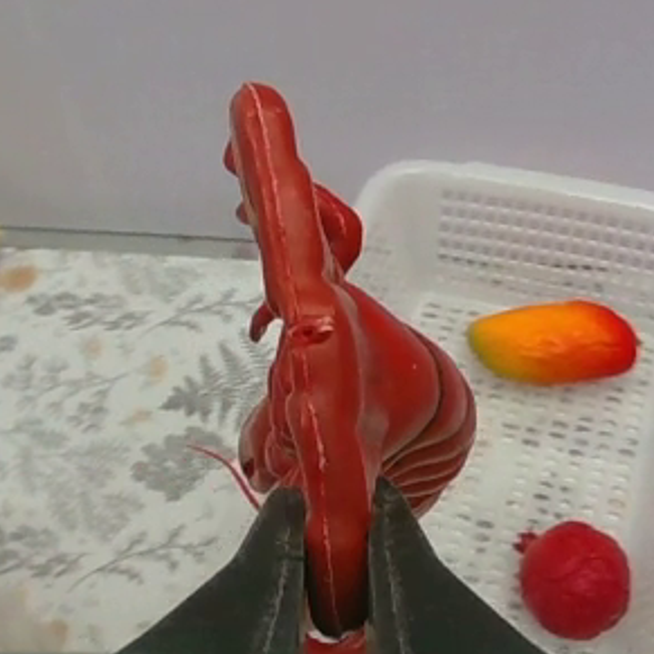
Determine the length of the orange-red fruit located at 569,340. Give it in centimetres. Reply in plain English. Measured along its longest side, the orange-red fruit located at 569,340 is about 10.7 cm.
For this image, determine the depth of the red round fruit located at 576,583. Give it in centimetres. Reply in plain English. The red round fruit located at 576,583 sits 49.0 cm from the camera.
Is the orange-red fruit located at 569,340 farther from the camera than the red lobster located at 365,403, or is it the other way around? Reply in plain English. Of the orange-red fruit located at 569,340 and the red lobster located at 365,403, the camera is farther from the orange-red fruit.
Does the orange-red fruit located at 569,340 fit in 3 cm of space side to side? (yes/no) no
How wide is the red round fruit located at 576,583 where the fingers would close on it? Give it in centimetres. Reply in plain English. For the red round fruit located at 576,583, the width is 6.1 cm.
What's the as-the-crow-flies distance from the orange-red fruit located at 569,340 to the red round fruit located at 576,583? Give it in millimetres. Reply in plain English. The 3D distance between the orange-red fruit located at 569,340 and the red round fruit located at 576,583 comes to 171 mm.
